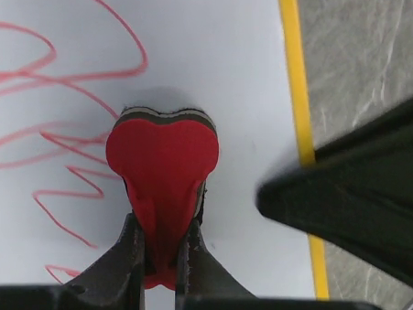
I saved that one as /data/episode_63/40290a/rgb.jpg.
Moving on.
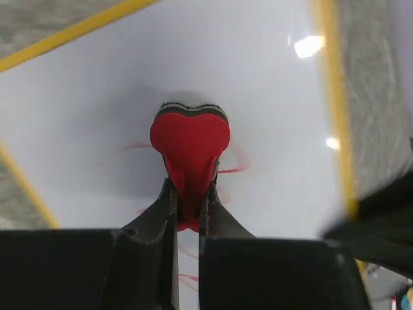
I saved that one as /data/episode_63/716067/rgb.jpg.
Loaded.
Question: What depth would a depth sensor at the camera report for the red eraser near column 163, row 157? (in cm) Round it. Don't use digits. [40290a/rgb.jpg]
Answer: twelve centimetres

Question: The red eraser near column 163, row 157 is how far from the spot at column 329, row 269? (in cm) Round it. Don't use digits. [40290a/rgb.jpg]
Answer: thirty-six centimetres

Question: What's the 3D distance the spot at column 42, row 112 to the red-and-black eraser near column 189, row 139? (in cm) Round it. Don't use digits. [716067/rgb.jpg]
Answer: nine centimetres

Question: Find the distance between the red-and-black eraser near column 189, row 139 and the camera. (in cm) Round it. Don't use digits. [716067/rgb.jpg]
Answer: twelve centimetres

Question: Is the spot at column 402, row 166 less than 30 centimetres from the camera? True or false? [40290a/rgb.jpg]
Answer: true

